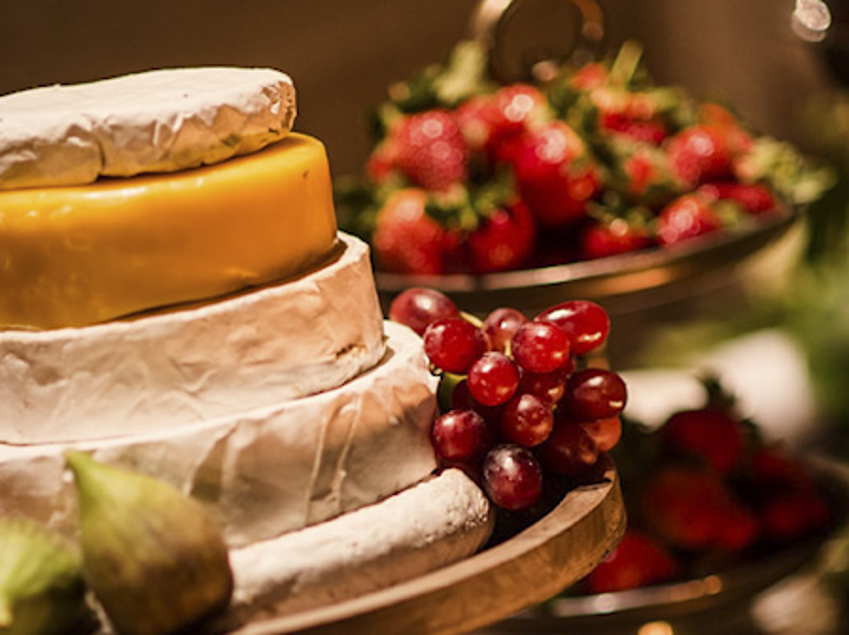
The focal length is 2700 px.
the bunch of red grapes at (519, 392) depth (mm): 827
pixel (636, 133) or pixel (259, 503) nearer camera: pixel (259, 503)
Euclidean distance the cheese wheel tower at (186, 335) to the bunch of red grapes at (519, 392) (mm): 113
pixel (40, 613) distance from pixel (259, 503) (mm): 77
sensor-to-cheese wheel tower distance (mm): 776
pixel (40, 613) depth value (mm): 741
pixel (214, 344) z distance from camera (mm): 780
